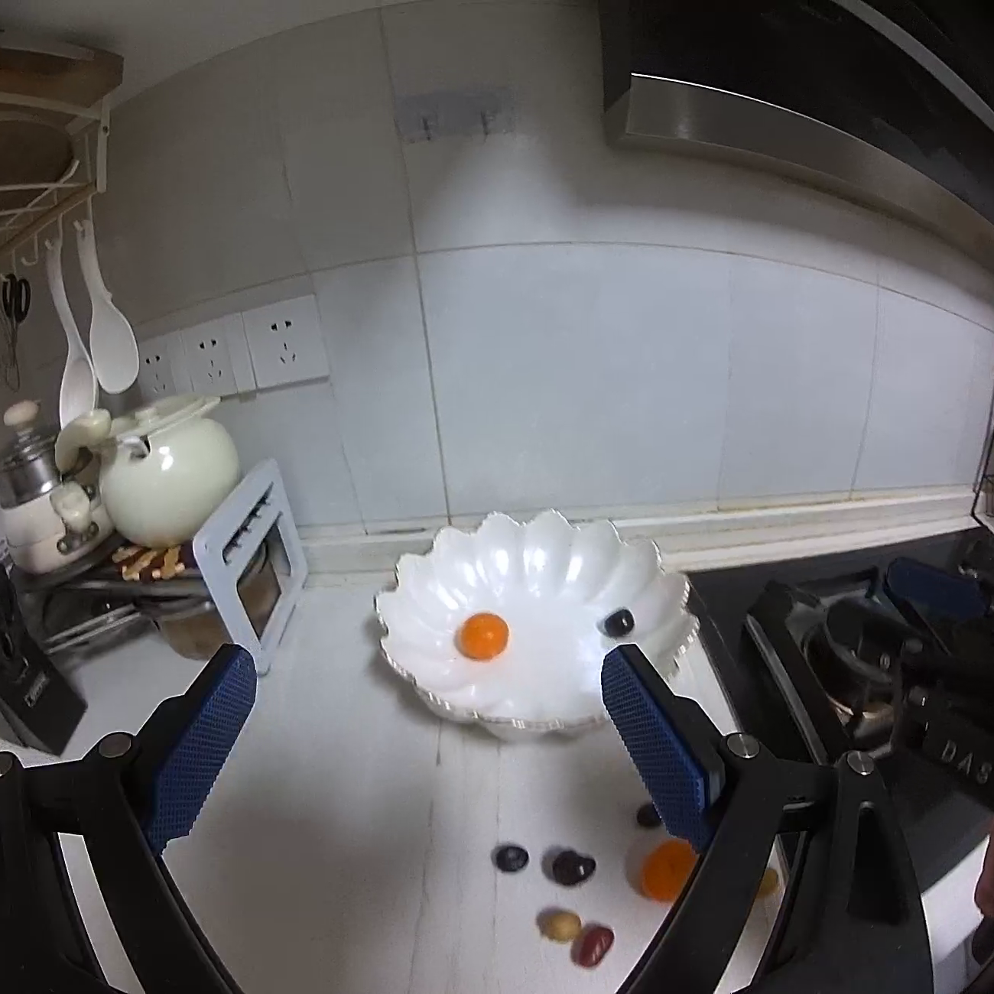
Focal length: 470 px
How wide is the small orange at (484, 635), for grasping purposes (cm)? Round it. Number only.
5
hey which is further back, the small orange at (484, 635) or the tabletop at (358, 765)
small orange
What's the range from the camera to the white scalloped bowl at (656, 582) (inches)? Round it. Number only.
17
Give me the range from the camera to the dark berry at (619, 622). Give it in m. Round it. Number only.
0.41
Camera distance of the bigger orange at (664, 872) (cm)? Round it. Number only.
20
